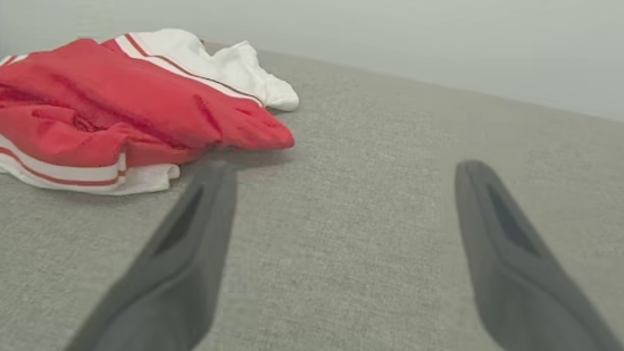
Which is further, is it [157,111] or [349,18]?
[349,18]

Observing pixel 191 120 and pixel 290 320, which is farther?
pixel 191 120

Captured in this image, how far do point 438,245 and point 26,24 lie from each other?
75.4cm

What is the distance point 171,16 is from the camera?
2.483 ft

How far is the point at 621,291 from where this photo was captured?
28.6 cm

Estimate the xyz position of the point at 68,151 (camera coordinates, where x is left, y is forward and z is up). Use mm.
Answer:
(123, 293, 13)

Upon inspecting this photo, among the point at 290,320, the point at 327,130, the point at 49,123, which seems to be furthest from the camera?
the point at 327,130

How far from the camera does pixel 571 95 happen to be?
666 millimetres

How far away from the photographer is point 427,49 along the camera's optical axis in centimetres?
68.7

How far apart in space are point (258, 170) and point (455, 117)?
18.7 centimetres

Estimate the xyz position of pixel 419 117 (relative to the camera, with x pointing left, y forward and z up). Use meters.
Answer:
(-0.088, 0.444, 0.047)

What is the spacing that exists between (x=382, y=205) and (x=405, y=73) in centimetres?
41.4

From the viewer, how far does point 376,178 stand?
356 millimetres

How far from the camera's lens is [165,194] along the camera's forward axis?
1.079 ft

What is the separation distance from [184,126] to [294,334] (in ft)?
0.441

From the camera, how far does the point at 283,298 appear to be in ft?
0.888

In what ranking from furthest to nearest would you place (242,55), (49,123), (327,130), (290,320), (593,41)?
(593,41)
(242,55)
(327,130)
(49,123)
(290,320)

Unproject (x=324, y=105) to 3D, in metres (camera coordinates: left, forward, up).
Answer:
(-0.010, 0.445, 0.057)

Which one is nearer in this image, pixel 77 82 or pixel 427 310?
pixel 427 310

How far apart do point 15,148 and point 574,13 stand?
586mm

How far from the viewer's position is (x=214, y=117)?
324mm

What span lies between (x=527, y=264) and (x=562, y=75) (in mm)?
661

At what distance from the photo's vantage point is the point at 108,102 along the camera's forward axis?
31.6cm
